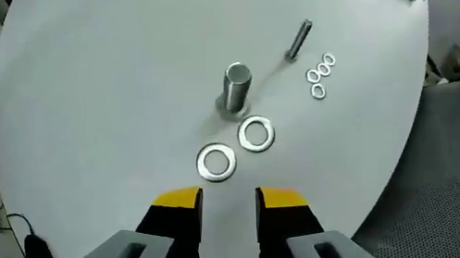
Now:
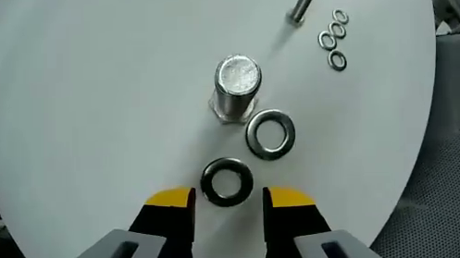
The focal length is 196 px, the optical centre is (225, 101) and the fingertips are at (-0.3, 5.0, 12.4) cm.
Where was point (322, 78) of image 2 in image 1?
[304, 103]
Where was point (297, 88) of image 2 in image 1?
[282, 106]
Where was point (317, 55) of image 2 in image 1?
[303, 86]
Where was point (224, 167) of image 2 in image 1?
[216, 151]
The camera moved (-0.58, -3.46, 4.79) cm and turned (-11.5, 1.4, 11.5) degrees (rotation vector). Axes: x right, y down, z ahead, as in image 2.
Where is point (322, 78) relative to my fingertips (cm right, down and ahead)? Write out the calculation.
Same point in image 1: (304, 103)
Lens distortion: large, but it mostly cancels out here
Without the rotation = (304, 103) rotated by (11.5, -1.4, -11.5) degrees = (295, 48)
Parallax in y = 48 − 78 = -30 px
Pixels from centre = 48 − 101 = -53 px
Depth = (focal length × move down − pixels from centre × move ahead) / parallax = (196 × (-3.46) − (-53) × 4.79) / (-30) = (-678.16 − (-253.87)) / (-30) = -424.29 / (-30) = 14.1 cm
Right of the camera ≈ 7.6 cm
Down from the camera ≈ -1.9 cm
From the fingertips = (right, down, depth) − fingertips = (7.6, -1.9, 14.1) − (-0.3, 5.0, 12.4) = (7.9, -6.9, 1.7) cm
If I closed now, would that point be between the fingertips? no
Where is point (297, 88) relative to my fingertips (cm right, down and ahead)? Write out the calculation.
Same point in image 1: (282, 106)
Lens distortion: small
Without the rotation = (282, 106) rotated by (11.5, -1.4, -11.5) degrees = (274, 55)
Parallax in y = 55 − 88 = -33 px
Pixels from centre = 55 − 101 = -46 px
Depth = (focal length × move down − pixels from centre × move ahead) / parallax = (196 × (-3.46) − (-46) × 4.79) / (-33) = (-678.16 − (-220.34)) / (-33) = -457.82 / (-33) = 13.9 cm
Right of the camera ≈ 5.3 cm
Down from the camera ≈ -1.0 cm
From the fingertips = (right, down, depth) − fingertips = (5.3, -1.0, 13.9) − (-0.3, 5.0, 12.4) = (5.6, -6.0, 1.5) cm
If I closed now, would that point be between the fingertips? no
